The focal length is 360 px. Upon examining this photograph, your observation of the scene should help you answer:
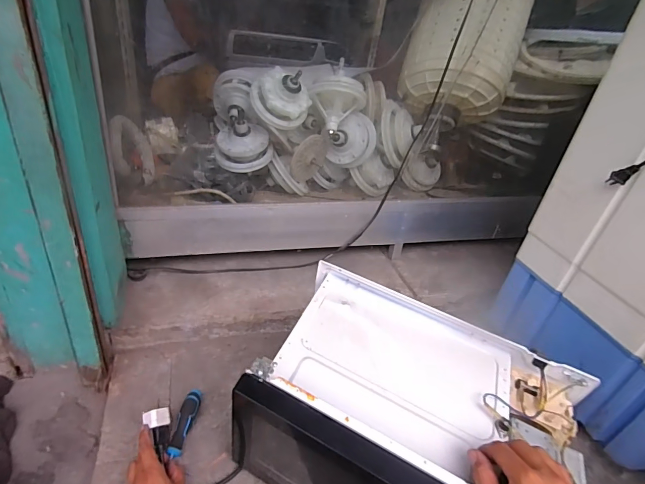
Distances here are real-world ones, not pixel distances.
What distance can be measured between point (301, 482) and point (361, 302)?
0.316 m

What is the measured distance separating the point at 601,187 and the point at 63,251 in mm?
924

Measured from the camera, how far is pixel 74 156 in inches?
20.34

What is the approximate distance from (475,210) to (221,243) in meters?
0.727

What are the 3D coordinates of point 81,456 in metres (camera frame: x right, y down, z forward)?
(-0.441, 0.388, 0.640)

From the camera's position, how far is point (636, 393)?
0.704 metres

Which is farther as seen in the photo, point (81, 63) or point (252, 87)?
point (252, 87)

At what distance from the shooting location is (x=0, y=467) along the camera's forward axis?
22.98 inches

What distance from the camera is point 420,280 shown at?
1.034 meters

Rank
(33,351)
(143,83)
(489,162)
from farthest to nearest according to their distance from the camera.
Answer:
(143,83) > (489,162) > (33,351)

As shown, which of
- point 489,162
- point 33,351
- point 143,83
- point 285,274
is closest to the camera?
point 33,351

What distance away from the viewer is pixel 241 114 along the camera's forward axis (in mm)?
806

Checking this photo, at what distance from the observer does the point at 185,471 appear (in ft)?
1.984

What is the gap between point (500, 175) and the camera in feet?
4.177

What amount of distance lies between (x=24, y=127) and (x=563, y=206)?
93.6 centimetres

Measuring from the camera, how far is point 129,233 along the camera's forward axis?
0.819 meters

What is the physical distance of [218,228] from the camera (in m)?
0.901

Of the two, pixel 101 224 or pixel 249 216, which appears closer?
pixel 101 224

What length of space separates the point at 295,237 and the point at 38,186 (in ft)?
1.951

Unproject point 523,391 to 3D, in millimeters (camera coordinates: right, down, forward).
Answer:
(307, 230, 619)

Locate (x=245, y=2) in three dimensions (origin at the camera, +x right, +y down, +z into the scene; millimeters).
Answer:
(-163, -505, 723)

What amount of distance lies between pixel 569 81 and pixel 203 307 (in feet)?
3.773

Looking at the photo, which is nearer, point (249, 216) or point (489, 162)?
point (249, 216)
